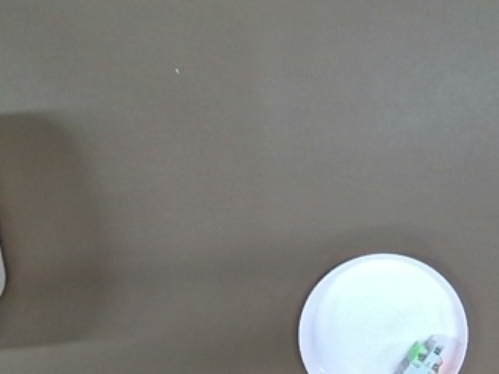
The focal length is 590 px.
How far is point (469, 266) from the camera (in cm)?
64.5
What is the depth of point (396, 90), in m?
0.613
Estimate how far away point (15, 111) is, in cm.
62.6
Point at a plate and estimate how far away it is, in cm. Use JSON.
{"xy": [382, 303], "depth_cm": 64.9}
